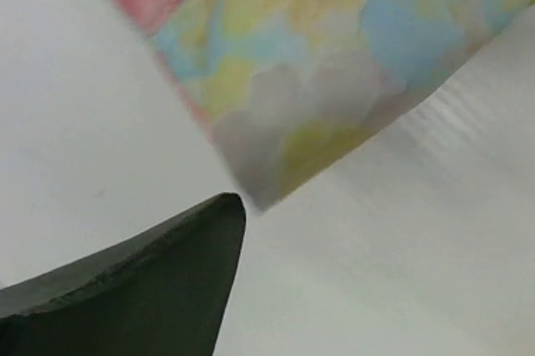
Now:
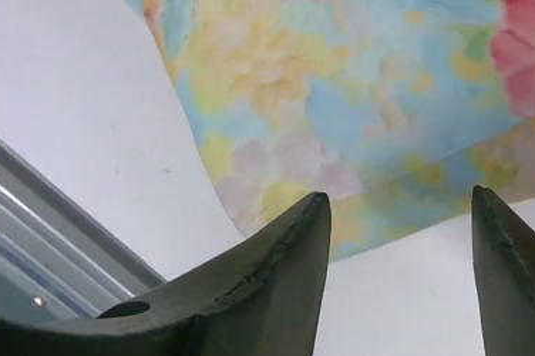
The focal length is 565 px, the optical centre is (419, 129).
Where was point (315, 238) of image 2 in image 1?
on the gripper
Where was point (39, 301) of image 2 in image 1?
out of view
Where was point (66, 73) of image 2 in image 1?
out of view
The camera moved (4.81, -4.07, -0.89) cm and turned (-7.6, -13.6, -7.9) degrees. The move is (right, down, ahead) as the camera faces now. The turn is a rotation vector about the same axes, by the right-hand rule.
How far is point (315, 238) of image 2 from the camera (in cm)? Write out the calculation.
Match in image 1: it moves with the camera, so can't triangulate
Depth by eye ≈ 12.9 cm
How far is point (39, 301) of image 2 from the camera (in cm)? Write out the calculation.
Match in image 1: out of view, so can't triangulate
Depth by eye ≈ 37.1 cm
